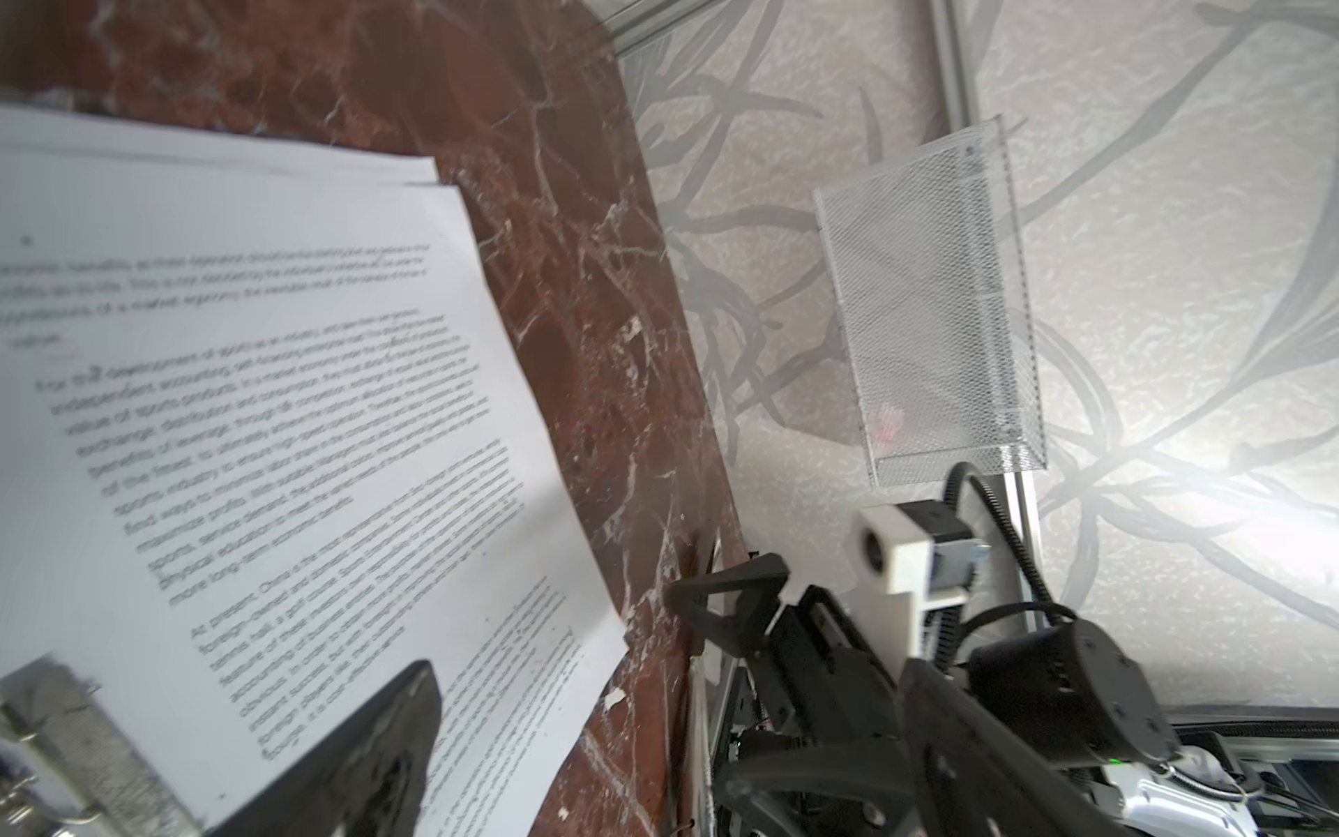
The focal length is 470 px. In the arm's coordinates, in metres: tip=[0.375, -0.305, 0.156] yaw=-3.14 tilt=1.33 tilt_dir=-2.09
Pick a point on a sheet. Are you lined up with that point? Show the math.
Sheet: pixel (286, 507)
Going straight down, the gripper lands at: (249, 700)
Gap right in the image ≈ -0.011 m, ignoring height (the point only appears right of the landing spot because of the viewpoint)
Gap up in the image ≈ 0.055 m
Image right, in the arm's axes = (cos(yaw), sin(yaw)) = (cos(-3.14), sin(-3.14)) = (-1.000, -0.002)
Image up, in the arm's axes = (-sin(yaw), cos(yaw)) = (0.002, -1.000)
Move = gap right × image right + gap up × image up = -0.011 × (-1.000, -0.002) + 0.055 × (0.002, -1.000) = (0.011, -0.055) m
Target = tip + move = (0.375, -0.305) + (0.011, -0.055) = (0.386, -0.360) m
Length of the move = √(0.011² + (-0.055)²) = 0.056 m
Lined up (within 0.02 m)? 0.056 ≥ 0.02, so no
